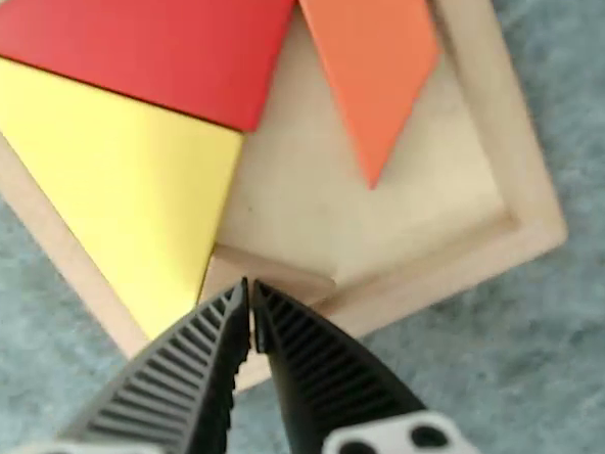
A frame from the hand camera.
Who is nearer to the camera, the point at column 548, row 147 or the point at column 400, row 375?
The point at column 548, row 147

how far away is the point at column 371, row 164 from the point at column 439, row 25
3.4 cm

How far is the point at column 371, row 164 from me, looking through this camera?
10.9 cm

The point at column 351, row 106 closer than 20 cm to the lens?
Yes

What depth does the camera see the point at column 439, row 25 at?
10.6 cm

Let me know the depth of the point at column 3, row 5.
9.9 cm

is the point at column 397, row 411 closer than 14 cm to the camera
Yes

